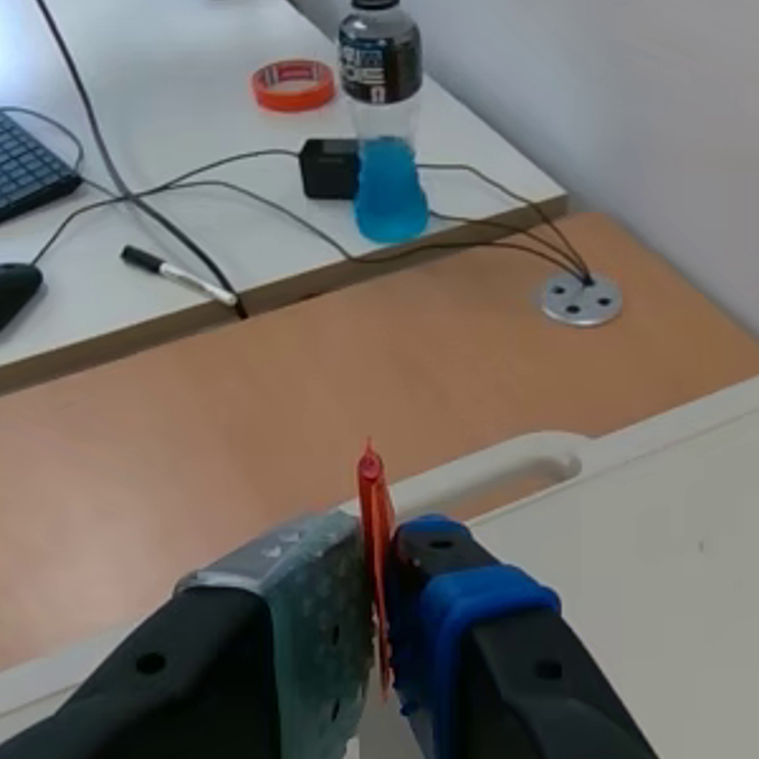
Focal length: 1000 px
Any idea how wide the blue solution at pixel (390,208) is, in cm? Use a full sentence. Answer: The true width of the blue solution at pixel (390,208) is 5.8 centimeters.
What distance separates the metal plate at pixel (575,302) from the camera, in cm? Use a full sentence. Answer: Measured from the camera, the metal plate at pixel (575,302) is 86.1 centimeters away.
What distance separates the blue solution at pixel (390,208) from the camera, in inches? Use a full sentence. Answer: The blue solution at pixel (390,208) sits 35.4 inches from the camera.
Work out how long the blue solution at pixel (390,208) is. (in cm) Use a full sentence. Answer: Judging from the image, the blue solution at pixel (390,208) is about 8.9 centimeters long.
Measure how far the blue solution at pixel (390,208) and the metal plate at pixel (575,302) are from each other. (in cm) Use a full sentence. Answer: The distance of the blue solution at pixel (390,208) from the metal plate at pixel (575,302) is about 19.2 centimeters.
